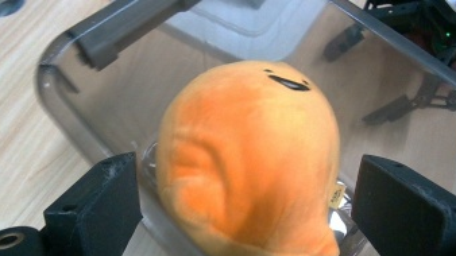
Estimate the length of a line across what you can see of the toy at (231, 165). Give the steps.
Physical size ≈ 10.9 cm
Edge pixels: (157, 165), (339, 165)
Size in pixels = 339 - 157 = 182 px
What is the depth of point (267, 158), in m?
0.15
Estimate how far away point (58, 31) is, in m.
0.32
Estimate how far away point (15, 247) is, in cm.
6.1
